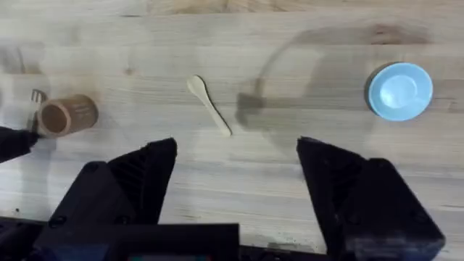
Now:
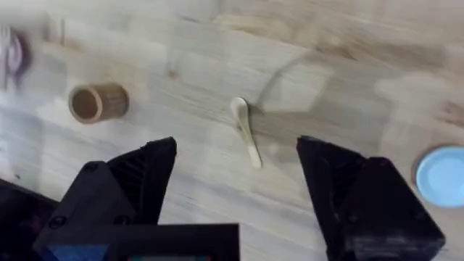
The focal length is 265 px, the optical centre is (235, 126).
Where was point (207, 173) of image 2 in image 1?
[185, 155]
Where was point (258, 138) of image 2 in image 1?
[221, 108]
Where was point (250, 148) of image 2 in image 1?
[216, 120]
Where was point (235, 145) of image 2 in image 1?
[203, 121]
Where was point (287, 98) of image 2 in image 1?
[236, 63]
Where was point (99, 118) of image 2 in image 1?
[70, 129]
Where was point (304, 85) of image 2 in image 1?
[248, 47]
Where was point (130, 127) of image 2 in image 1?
[104, 131]
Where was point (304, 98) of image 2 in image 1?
[251, 59]
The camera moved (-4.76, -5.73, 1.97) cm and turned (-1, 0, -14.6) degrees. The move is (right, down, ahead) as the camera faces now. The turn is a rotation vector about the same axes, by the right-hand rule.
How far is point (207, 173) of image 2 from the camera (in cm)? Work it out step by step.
Match in image 1: (185, 155)
Lens distortion: small
With the camera's turn undone = (185, 155) rotated by (1, 0, 14.6) degrees = (180, 137)
Parallax in y = 137 - 173 = -36 px
Pixels from centre = 137 - 126 = 11 px
Depth = (focal length · move down - pixels from centre · move ahead) / parallax = (265 · (-5.73) - 11 · 1.97) / (-36) = (-1518.45 - 21.67) / (-36) = -1540.12 / (-36) = 42.8 cm
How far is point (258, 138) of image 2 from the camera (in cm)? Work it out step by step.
Match in image 1: (221, 108)
Lens distortion: small
With the camera's turn undone = (221, 108) rotated by (1, 0, 14.6) degrees = (227, 100)
Parallax in y = 100 - 138 = -38 px
Pixels from centre = 100 - 126 = -26 px
Depth = (focal length · move down - pixels from centre · move ahead) / parallax = (265 · (-5.73) - (-26) · 1.97) / (-38) = (-1518.45 - (-51.22)) / (-38) = -1467.23 / (-38) = 38.6 cm
